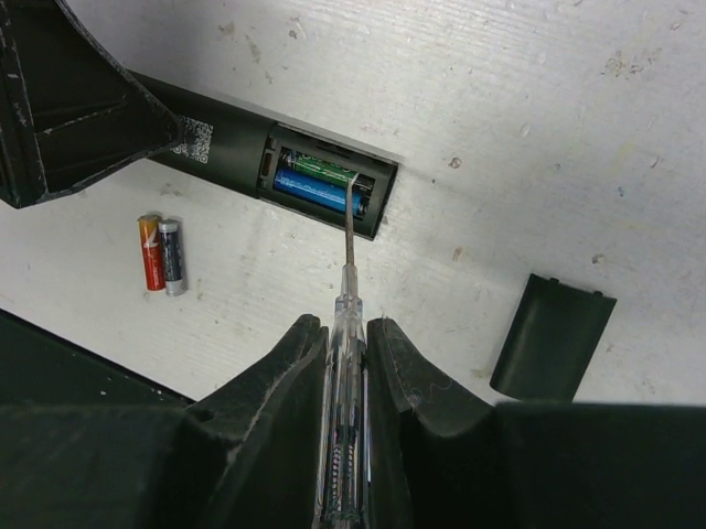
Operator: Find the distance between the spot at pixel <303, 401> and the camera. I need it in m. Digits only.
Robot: 0.081
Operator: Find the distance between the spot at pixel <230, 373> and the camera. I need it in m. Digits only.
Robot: 0.291
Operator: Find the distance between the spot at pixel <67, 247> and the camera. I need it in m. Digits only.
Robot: 0.291
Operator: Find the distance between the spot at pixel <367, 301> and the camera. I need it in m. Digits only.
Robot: 0.251
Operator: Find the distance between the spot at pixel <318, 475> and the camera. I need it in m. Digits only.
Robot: 0.099
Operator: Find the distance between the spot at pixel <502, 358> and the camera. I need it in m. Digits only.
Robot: 0.239
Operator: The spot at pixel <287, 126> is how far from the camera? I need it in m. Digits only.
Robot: 0.223
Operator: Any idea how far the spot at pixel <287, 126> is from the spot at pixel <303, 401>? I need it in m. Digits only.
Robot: 0.169
